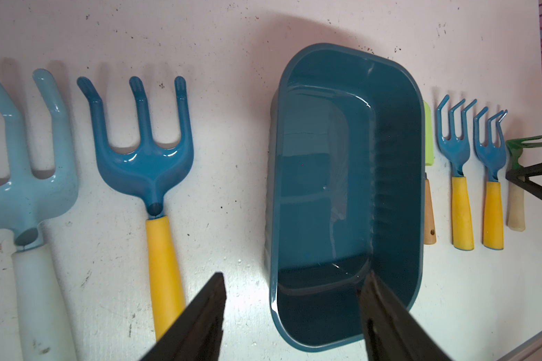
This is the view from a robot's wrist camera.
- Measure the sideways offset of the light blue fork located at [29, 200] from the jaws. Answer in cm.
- 18.9cm to the left, approximately.
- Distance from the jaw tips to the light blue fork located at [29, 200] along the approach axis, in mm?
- 73mm from the fingertips.
